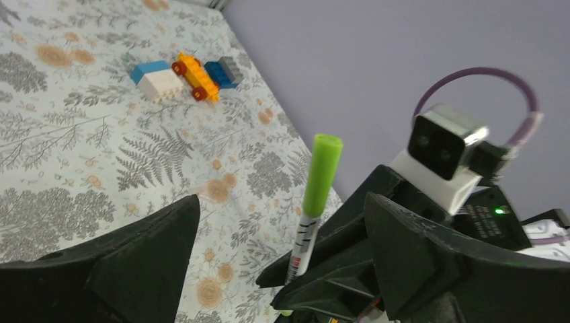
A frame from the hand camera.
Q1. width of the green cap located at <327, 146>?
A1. 0.4 in

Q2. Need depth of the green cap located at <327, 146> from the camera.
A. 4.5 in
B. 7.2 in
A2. A

